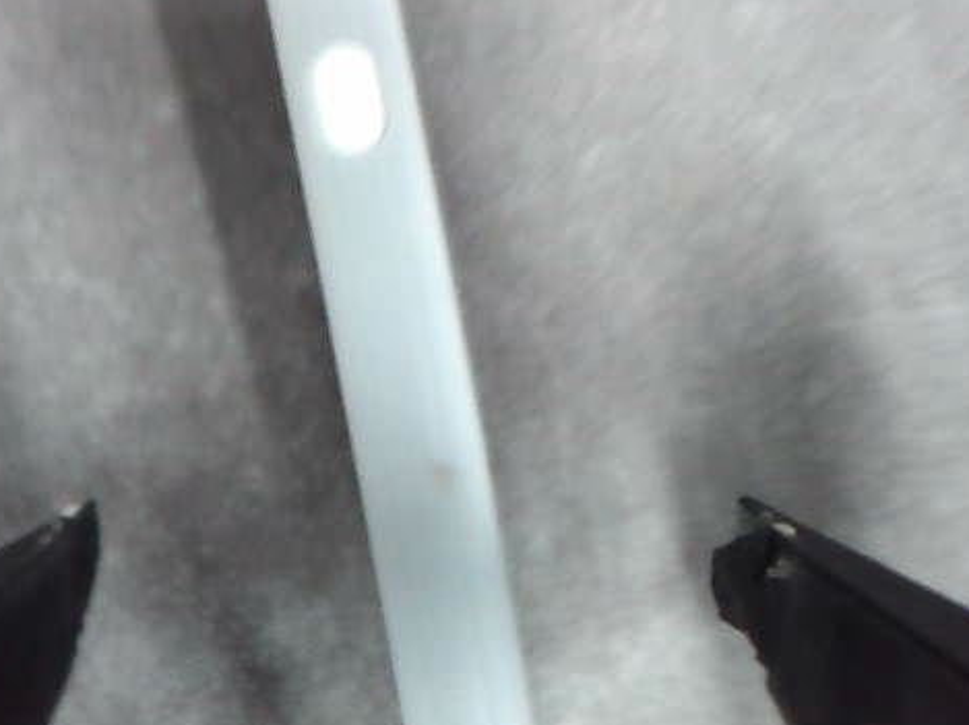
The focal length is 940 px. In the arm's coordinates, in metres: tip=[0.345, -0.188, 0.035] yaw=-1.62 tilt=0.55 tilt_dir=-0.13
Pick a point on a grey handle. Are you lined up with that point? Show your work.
Grey handle: at (403, 467)
Spot straight below the gripper: (420, 566)
Error right in the picture ≈ -0.003 m
Error up in the picture ≈ 0.014 m
Picture right, in the arm's axes = (cos(yaw), sin(yaw)) = (cos(-1.62), sin(-1.62)) = (-0.049, -0.999)
Picture up, in the arm's axes = (-sin(yaw), cos(yaw)) = (0.999, -0.049)
Move = error right × picture right + error up × picture up = -0.003 × (-0.049, -0.999) + 0.014 × (0.999, -0.049) = (0.014, 0.002) m
Target = tip + move = (0.345, -0.188) + (0.014, 0.002) = (0.359, -0.186) m
Distance to move = √(0.014² + 0.002²) = 0.014 m
Lined up (within 0.02 m)? 0.014 < 0.02, so yes
